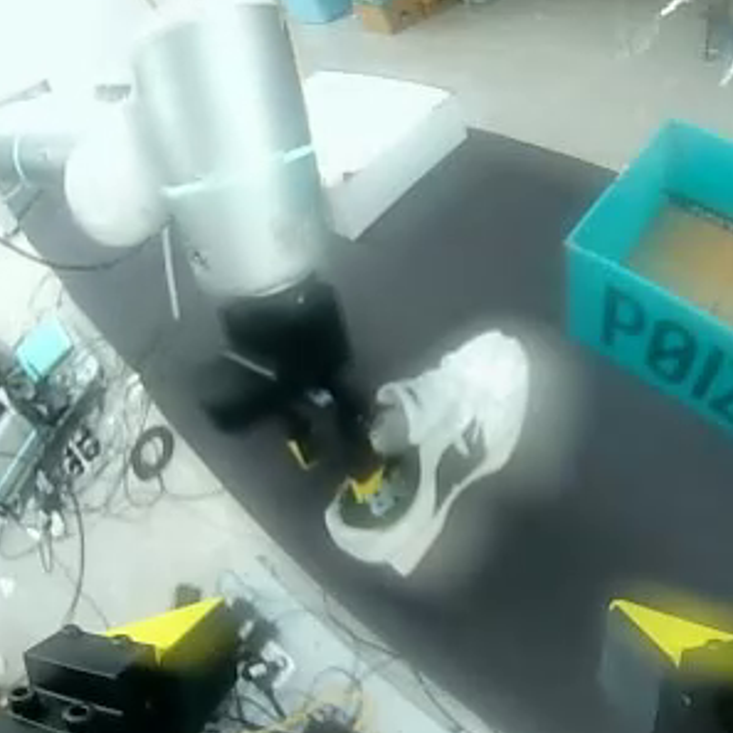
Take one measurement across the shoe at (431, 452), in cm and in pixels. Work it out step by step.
Physical span ≈ 26.3 cm
Edge pixels: (385, 560), (483, 334)
Span in pixels = √((483 − 385)² + (560 − 334)²) = 246 px
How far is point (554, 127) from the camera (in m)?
1.888
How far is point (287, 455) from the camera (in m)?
0.628
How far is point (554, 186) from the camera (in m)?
0.711
